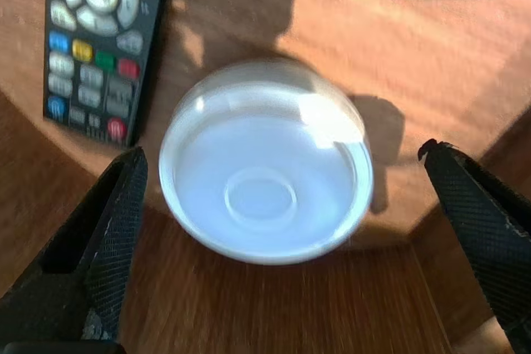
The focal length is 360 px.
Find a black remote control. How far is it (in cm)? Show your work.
Pixel: (97, 43)
Edge pixels: (45, 48), (152, 51)
Size in the image = sqrt((152 - 45)^2 + (51 - 48)^2) = 107 px
Real size: about 5.1 cm
Depth = focal length * real size / size in the image = 360 * 5.1 / 107 = 17.2 cm
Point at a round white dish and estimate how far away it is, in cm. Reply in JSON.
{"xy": [264, 162], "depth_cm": 12.6}
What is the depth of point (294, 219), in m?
0.14
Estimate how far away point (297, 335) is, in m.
0.18
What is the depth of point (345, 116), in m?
0.12
